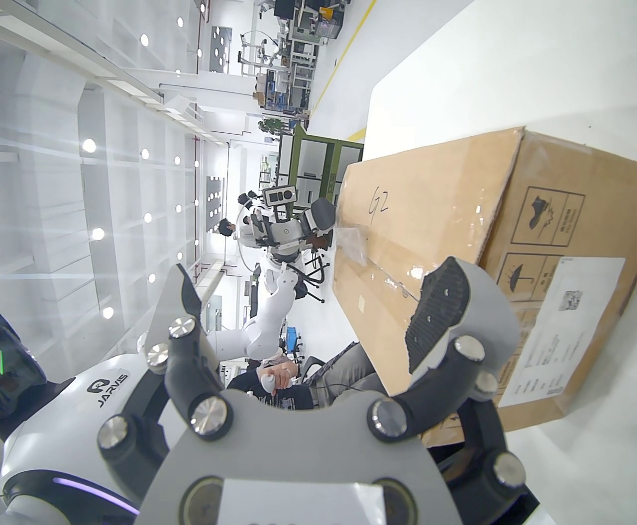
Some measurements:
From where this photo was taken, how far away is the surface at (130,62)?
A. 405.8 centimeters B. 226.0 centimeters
A
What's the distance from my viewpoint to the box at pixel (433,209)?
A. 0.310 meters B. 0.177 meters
B
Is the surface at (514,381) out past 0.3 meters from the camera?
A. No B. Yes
A
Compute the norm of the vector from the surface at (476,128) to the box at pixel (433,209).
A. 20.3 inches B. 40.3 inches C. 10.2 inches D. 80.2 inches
C
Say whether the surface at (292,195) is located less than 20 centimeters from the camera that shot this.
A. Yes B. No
B
